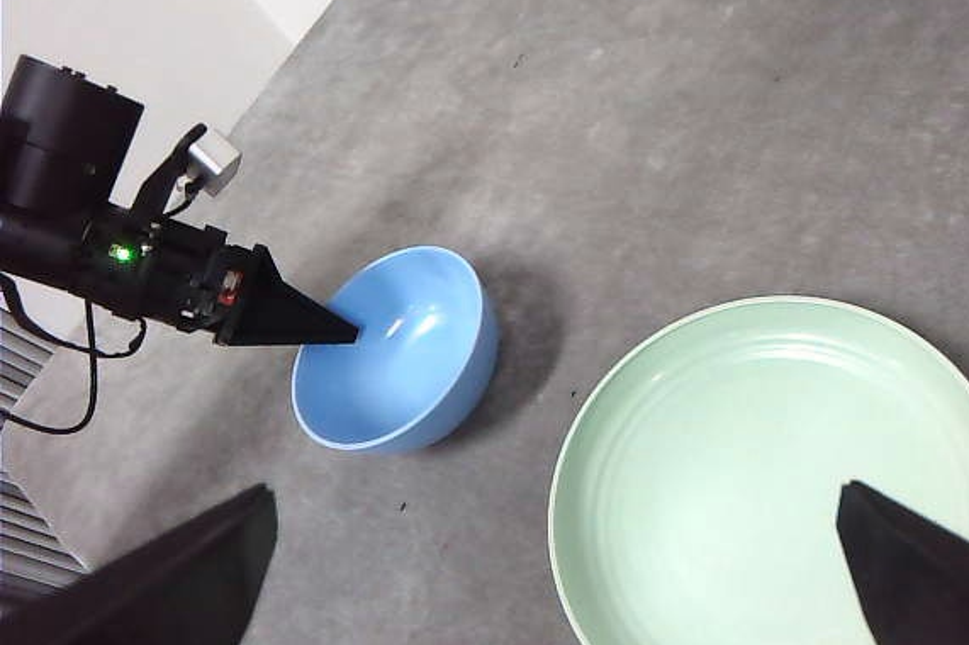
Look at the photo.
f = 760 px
(1) Q: lateral offset of the plate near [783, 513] from the end effector's fingertips.
A. right 102 millimetres B. left 102 millimetres
Solution: A
(2) left/right distance from the fingertips to the bowl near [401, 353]
A. right 102 millimetres B. left 102 millimetres
Solution: B
(3) I'd like the distance from the camera to the bowl.
A. 271 millimetres B. 79 millimetres C. 147 millimetres D. 500 millimetres
Solution: D
(4) Would moving the gripper 280 millimetres in its pointing direction leave it still before the plate?
A. No B. Yes
Solution: A
(5) Up-down offset from the TCP line to the plate, per the wrist camera?
A. up 133 millimetres B. down 133 millimetres
Solution: B
